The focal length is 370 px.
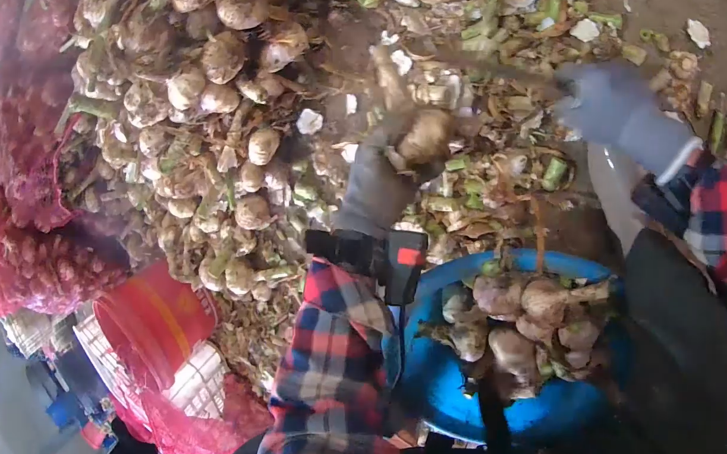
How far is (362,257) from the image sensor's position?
32.6 cm

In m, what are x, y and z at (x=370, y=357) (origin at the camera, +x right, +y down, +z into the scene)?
(0.003, 0.116, 0.313)

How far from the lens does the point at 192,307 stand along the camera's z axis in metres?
0.73

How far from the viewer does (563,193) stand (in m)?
0.41

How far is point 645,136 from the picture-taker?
8.61 inches

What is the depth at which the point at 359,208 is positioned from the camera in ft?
1.07

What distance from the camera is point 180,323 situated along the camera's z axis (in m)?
0.69

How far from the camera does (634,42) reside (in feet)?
0.96

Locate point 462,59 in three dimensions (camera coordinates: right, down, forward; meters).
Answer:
(0.108, -0.197, 0.385)

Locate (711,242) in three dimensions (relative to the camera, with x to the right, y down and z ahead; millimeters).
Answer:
(251, 16, 177)

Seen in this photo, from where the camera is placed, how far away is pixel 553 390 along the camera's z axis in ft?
1.67

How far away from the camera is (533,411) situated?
1.673 feet
